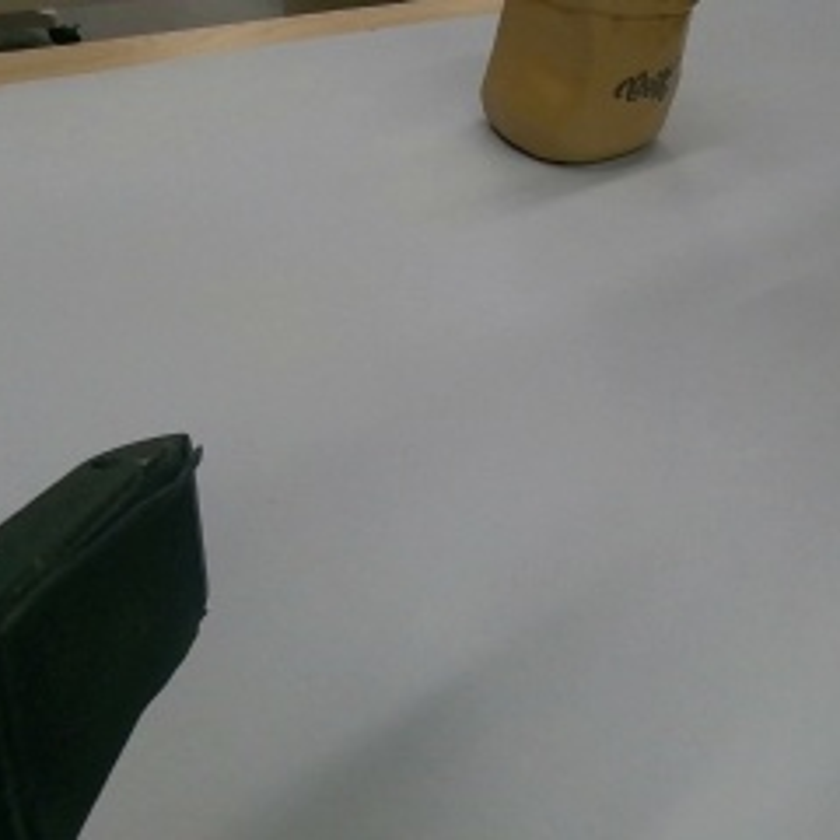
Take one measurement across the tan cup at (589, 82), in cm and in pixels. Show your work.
Physical size ≈ 8.1 cm
Edge pixels: (484, 82), (677, 82)
Size in pixels = 677 − 484 = 193 px
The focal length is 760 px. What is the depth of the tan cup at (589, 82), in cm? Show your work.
Distance from the camera = focal length × physical size ÷ size in pixels = 760 × 8.1 ÷ 193 = 31.9 cm
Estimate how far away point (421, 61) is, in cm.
39.3
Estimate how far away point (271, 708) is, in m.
0.145
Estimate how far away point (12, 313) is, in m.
0.219
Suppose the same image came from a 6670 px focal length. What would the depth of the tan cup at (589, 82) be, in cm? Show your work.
Distance from the camera = focal length × physical size ÷ size in pixels = 6670 × 8.1 ÷ 193 = 279.9 cm
